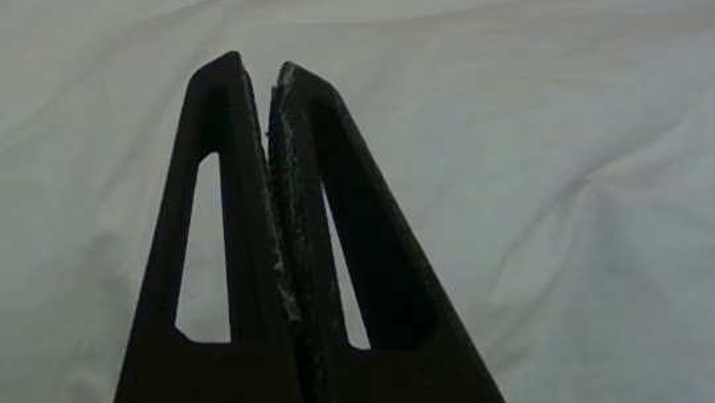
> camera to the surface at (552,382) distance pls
about 400mm
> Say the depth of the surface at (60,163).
about 379mm
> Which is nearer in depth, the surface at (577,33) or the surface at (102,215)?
the surface at (102,215)
